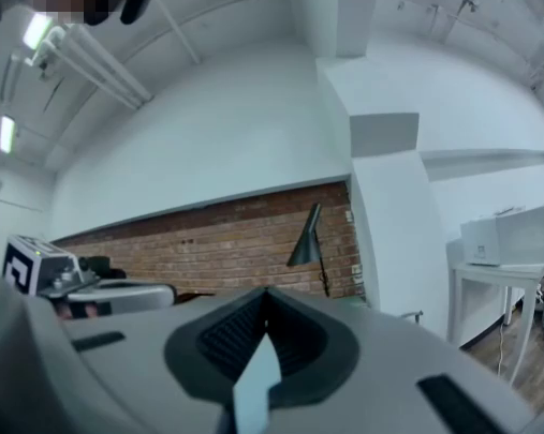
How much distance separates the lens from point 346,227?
855mm

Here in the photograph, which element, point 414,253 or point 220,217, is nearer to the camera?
point 414,253

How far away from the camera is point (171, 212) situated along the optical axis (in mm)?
1078

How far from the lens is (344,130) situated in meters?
0.677

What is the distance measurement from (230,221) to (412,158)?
43.20 inches

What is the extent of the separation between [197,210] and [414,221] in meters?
1.250

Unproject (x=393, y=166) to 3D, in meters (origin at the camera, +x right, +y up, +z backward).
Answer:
(0.603, 0.245, -0.667)

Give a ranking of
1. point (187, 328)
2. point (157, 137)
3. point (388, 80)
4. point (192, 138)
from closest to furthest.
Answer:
1. point (187, 328)
2. point (388, 80)
3. point (192, 138)
4. point (157, 137)

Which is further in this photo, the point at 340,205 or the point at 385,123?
the point at 340,205

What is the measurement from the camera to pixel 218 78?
104.1 cm

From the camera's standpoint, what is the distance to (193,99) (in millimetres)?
1048

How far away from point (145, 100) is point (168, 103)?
0.465 m

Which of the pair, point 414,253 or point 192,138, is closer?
point 414,253

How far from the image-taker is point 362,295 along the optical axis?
782 millimetres

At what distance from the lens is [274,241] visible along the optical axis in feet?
3.008

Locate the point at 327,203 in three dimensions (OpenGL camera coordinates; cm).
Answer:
(32.0, 7.9, -89.2)

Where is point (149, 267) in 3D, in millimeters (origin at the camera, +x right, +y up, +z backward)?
(-953, -403, -1055)

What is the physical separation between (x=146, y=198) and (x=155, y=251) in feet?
1.325

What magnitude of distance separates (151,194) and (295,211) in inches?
39.01

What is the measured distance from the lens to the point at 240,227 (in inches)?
37.97

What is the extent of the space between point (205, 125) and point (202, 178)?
40.4 cm

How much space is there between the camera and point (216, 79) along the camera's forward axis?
1044 millimetres

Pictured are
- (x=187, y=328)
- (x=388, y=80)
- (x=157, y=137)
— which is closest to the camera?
(x=187, y=328)
